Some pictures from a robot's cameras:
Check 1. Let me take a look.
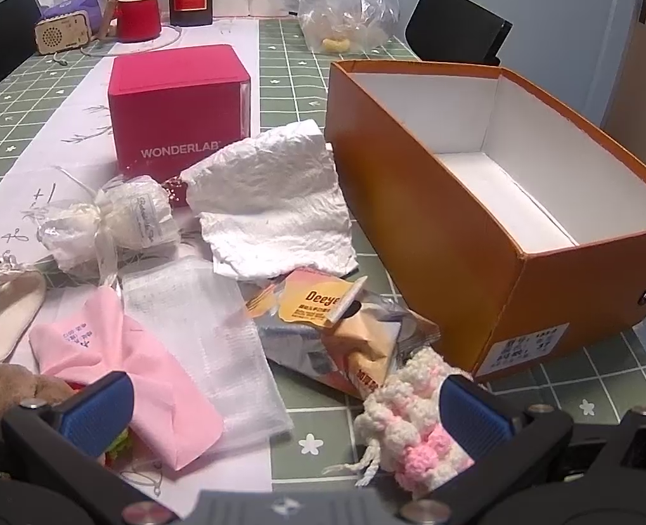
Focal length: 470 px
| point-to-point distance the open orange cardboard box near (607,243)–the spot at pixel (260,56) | 70 centimetres. |
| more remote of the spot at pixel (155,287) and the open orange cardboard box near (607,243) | The spot at pixel (155,287). |
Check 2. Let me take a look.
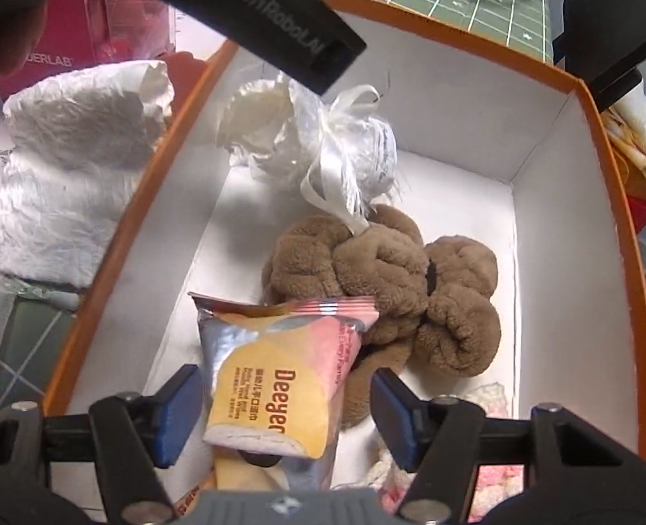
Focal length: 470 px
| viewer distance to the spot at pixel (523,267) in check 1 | 23 centimetres. |
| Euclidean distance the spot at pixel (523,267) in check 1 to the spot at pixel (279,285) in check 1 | 17 centimetres. |
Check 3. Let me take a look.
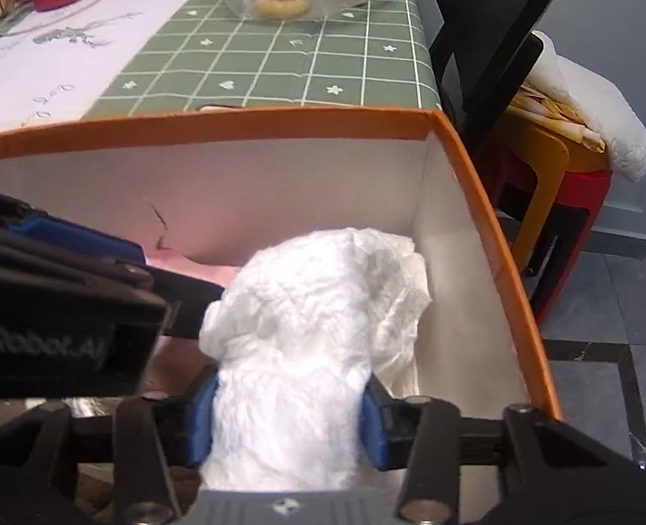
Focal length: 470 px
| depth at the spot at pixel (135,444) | 7 centimetres. |
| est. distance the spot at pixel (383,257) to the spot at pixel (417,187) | 6 centimetres. |
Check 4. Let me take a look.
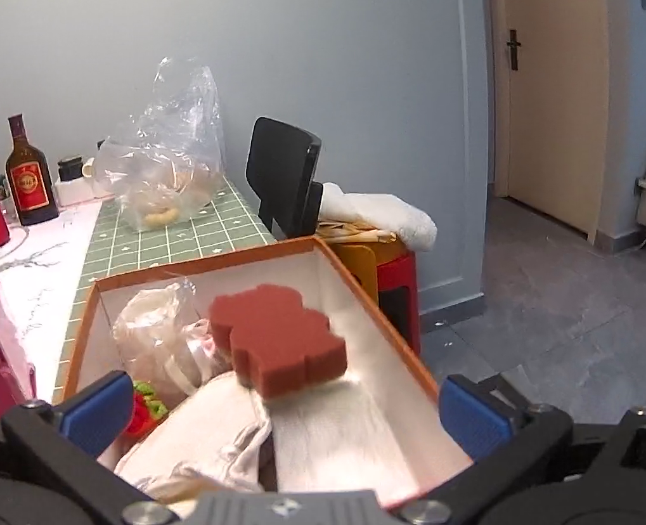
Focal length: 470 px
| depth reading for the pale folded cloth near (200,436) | 30 centimetres. |
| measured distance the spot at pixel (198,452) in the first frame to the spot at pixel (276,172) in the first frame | 22 centimetres. |
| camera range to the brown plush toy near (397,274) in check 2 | 23 centimetres. |
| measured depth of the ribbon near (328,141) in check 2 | 22 centimetres. |
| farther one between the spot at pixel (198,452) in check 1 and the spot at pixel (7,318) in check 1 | The spot at pixel (7,318) in check 1. |
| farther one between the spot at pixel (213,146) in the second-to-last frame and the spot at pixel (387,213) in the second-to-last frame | The spot at pixel (387,213) in the second-to-last frame. |
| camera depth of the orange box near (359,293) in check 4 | 35 centimetres. |
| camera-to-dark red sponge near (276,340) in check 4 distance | 32 centimetres. |
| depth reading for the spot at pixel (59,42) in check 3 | 49 centimetres. |
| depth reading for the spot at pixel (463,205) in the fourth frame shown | 159 centimetres. |
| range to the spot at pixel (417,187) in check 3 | 21 centimetres. |
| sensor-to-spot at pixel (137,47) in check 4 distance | 102 centimetres. |
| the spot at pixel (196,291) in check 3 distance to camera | 14 centimetres. |
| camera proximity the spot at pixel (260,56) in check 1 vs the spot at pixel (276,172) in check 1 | The spot at pixel (276,172) in check 1. |
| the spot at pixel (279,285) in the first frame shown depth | 33 centimetres. |
